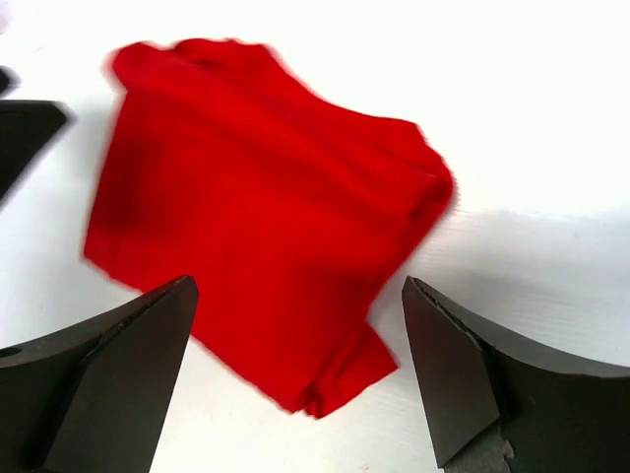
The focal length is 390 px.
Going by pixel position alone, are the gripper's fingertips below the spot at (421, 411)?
no
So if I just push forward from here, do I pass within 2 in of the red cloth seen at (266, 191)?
no
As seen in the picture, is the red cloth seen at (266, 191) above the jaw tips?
yes
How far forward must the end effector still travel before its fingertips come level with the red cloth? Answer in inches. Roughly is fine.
approximately 5 in
